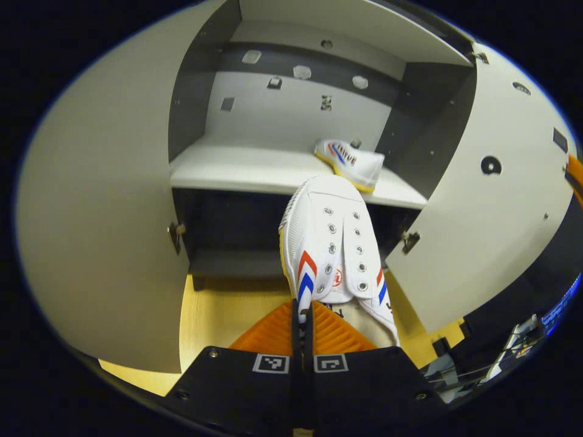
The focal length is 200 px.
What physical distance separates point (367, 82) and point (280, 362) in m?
0.620

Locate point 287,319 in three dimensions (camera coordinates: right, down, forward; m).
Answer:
(-0.003, 0.074, 0.110)

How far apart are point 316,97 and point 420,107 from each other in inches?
11.15

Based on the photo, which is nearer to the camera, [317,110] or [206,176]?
[206,176]

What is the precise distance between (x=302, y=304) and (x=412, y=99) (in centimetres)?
59.9

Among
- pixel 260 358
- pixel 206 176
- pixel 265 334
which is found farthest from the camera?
pixel 206 176

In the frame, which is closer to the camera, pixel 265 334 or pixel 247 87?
pixel 265 334

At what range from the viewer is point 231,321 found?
0.442 metres

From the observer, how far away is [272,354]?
74 mm

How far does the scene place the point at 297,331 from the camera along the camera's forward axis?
9.5 centimetres

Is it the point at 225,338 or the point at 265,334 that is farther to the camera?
the point at 225,338

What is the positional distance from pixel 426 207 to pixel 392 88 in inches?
15.84

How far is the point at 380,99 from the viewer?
417 millimetres

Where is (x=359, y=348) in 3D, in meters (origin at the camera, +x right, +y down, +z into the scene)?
(0.036, 0.080, 0.079)

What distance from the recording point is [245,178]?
30.3 centimetres

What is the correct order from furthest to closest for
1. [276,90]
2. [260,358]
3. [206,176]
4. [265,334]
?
[276,90] > [206,176] > [265,334] > [260,358]

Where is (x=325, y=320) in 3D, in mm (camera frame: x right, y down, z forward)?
(21, 75, 108)

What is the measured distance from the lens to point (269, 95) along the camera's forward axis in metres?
0.403

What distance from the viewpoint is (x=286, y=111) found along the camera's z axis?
0.443 m

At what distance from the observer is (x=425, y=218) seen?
38.0cm

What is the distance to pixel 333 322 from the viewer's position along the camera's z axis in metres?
0.105

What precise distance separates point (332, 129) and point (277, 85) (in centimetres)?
21.2
